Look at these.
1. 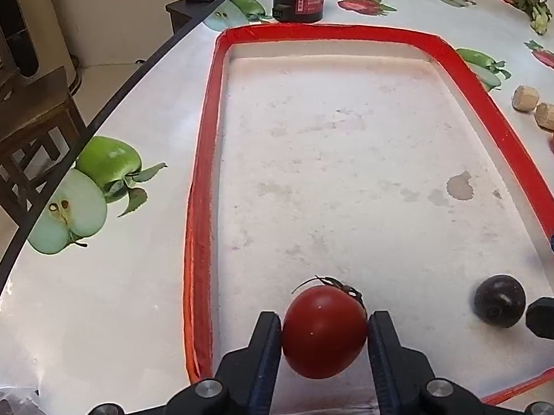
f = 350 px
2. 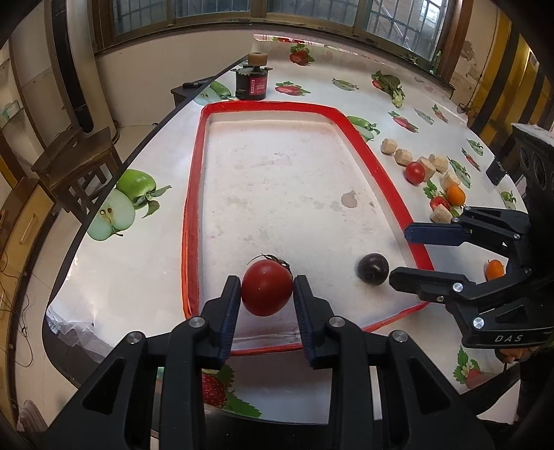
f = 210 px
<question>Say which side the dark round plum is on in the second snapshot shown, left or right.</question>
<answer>right</answer>
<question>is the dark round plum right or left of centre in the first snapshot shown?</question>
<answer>right</answer>
